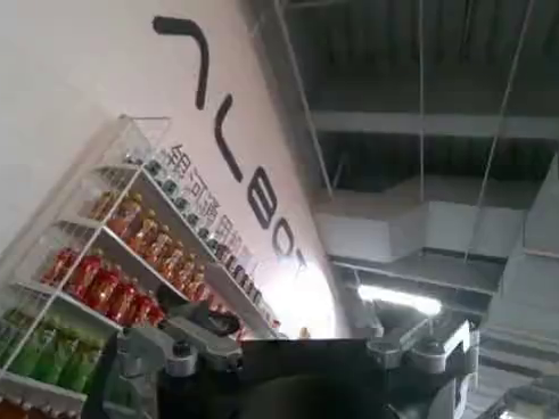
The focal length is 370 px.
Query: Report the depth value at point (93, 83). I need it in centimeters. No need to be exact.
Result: Somewhere near 10 cm.
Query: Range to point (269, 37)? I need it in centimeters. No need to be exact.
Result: Estimated at 19 cm.
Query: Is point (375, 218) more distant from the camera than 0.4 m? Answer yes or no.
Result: no
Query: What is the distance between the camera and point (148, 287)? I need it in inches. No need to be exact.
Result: I'd say 4 in.
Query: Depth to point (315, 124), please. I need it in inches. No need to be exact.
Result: I'd say 9 in.
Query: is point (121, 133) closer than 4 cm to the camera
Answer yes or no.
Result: no
